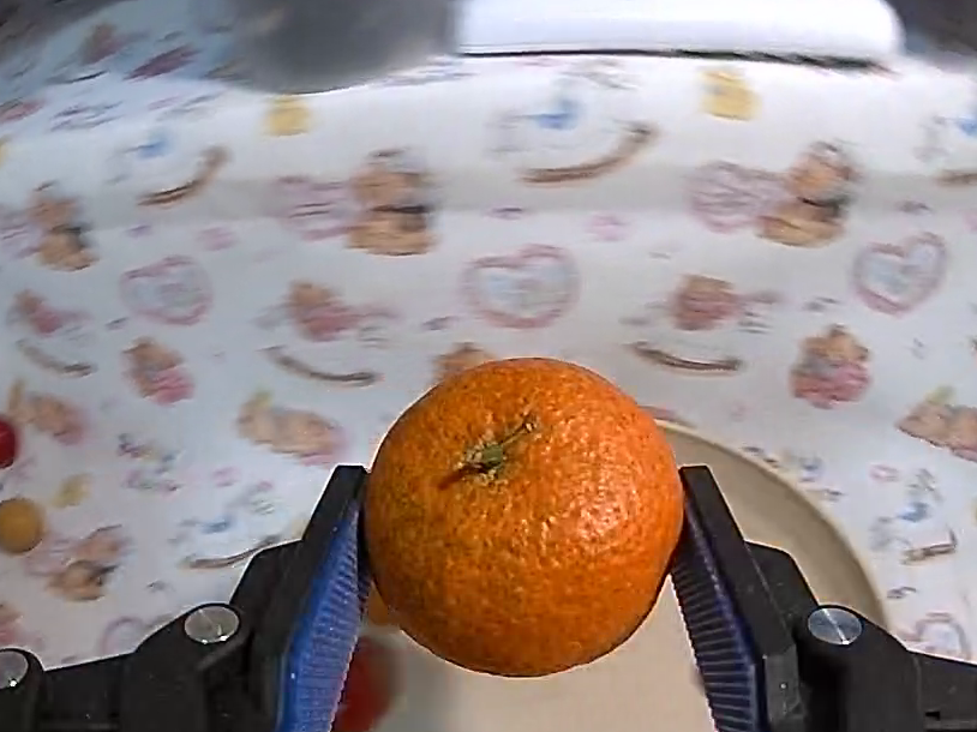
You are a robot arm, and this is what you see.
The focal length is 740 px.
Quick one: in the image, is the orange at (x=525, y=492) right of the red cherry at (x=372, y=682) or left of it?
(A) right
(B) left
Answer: (A)
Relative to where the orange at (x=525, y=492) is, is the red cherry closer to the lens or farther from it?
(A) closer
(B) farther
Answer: (B)
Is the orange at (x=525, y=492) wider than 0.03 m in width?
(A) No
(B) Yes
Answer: (B)
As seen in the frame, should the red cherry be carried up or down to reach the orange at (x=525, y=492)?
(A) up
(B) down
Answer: (A)
